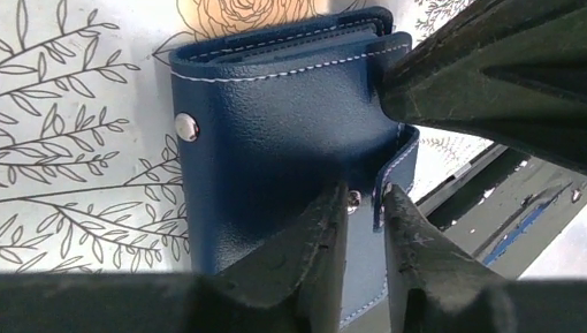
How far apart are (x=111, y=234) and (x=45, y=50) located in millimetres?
48

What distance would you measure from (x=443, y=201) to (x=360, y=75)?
13.0 centimetres

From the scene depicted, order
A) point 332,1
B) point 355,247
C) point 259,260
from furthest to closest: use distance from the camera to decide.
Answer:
point 355,247 > point 332,1 > point 259,260

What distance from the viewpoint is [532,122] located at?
4.93 inches

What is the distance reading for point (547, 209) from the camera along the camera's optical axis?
0.33 metres

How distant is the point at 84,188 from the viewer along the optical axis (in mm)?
121

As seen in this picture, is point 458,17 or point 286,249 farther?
point 458,17

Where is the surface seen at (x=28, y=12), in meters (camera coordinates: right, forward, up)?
(-0.048, 0.097, 0.029)

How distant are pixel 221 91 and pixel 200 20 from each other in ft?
0.06

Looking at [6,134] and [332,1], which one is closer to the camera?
[6,134]

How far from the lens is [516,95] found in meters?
0.12

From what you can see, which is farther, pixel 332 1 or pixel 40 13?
pixel 332 1

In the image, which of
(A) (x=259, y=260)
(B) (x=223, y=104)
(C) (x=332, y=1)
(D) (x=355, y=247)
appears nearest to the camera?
(A) (x=259, y=260)

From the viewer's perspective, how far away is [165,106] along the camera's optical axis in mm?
123

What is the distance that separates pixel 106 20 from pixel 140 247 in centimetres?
6.0

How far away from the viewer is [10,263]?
0.12 m

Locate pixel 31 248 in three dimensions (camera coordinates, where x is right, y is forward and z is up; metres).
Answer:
(-0.057, 0.120, -0.018)

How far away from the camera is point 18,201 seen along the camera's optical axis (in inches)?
4.46

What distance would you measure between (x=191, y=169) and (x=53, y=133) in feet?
0.10

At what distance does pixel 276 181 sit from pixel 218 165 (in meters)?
0.02

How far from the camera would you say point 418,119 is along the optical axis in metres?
0.14

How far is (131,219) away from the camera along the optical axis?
0.433ft

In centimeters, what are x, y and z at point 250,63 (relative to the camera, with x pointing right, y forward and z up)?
(-0.9, 11.3, 2.3)
